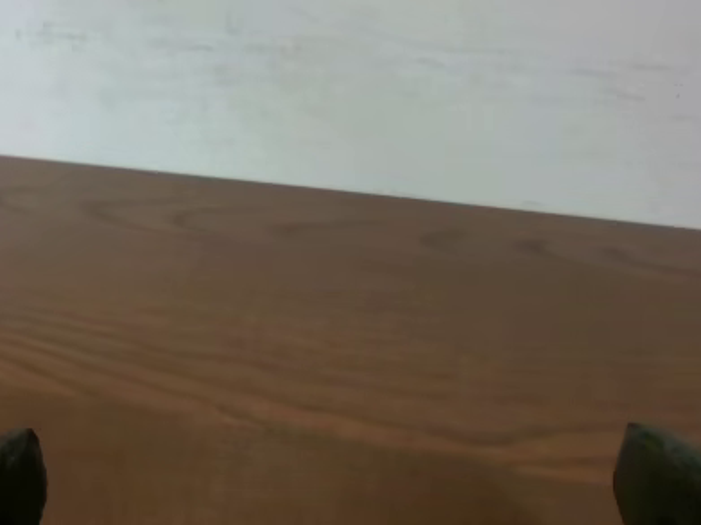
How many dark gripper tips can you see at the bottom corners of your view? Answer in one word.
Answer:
Two
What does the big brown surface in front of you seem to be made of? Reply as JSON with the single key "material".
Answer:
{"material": "wood"}
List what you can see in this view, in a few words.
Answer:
Brown wood-grain surface, whitish surface, two dark gripper tips
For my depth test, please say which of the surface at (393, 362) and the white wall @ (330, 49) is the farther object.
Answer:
The white wall @ (330, 49).
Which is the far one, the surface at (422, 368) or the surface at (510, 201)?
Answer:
The surface at (510, 201).
